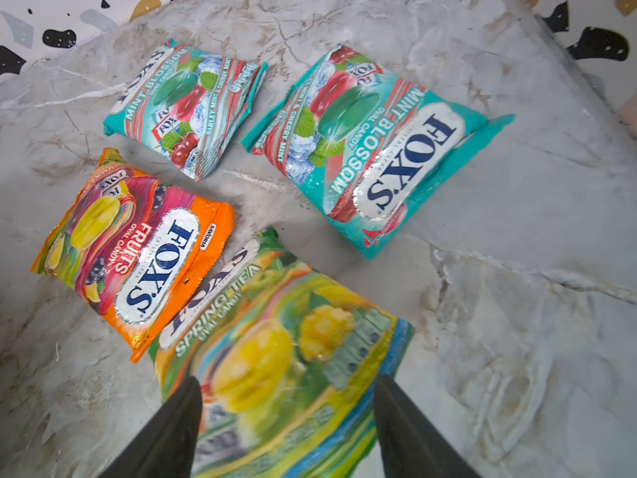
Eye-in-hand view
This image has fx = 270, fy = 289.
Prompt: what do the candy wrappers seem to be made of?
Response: they look like thin, shiny plastic film.

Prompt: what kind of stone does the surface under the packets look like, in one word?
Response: marble

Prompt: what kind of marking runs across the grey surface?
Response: it has irregular veins and streaks running through it.

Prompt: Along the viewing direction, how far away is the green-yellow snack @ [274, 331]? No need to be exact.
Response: 149 millimetres

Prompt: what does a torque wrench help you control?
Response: how tightly a bolt is turned

